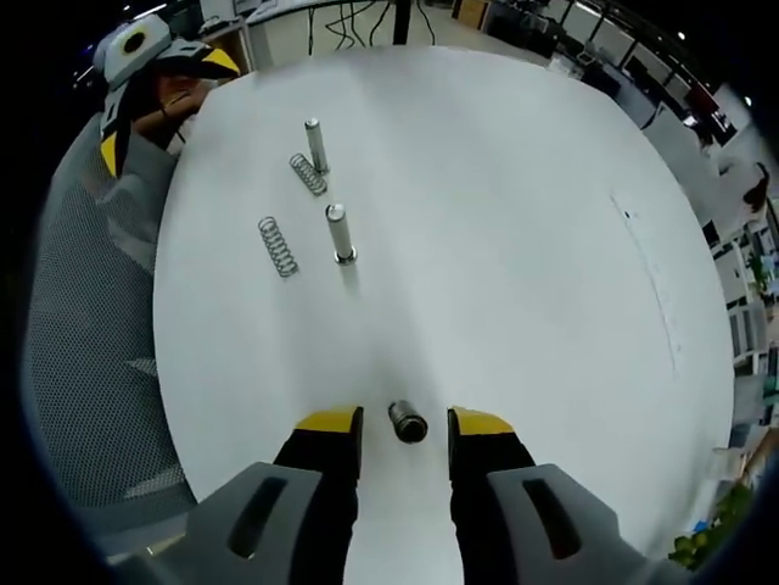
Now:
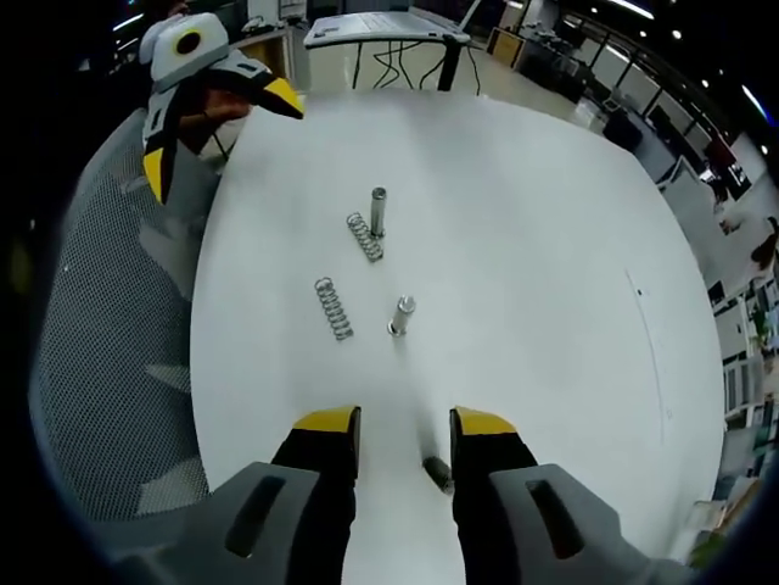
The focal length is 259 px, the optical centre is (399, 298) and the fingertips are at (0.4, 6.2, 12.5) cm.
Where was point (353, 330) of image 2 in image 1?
[298, 266]
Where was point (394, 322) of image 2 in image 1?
[340, 250]
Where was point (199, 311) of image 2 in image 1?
[160, 285]
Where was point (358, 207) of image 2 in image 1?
[303, 151]
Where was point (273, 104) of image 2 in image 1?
[211, 71]
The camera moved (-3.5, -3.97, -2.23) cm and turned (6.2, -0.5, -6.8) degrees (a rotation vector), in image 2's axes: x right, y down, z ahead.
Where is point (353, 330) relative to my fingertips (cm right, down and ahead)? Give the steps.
Match in image 1: (298, 266)
Lens distortion: too large to triangulate
Depth ≈ 21.1 cm
Right of the camera = (x - centre x) · depth / focal length = (353 - 399) · 21.1 / 259 = -3.7 cm
Down from the camera = (y - centre y) · depth / focal length = (330 - 298) · 21.1 / 259 = 2.6 cm
Offset = (right, down, depth) - fingertips = (-3.7, 2.6, 21.1) - (0.4, 6.2, 12.5) = (-4.1, -3.6, 8.6) cm
If I closed now, would that point be between the fingertips? no
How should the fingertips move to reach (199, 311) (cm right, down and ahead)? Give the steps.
Match in image 1: (160, 285)
Lens distortion: too large to triangulate
Depth ≈ 19.8 cm
Right of the camera ≈ -19.8 cm
Down from the camera ≈ 1.3 cm
Offset = (right, down, depth) - fingertips = (-19.8, 1.3, 19.8) - (0.4, 6.2, 12.5) = (-20.2, -4.9, 7.3) cm
If I closed now, would that point be between the fingertips? no
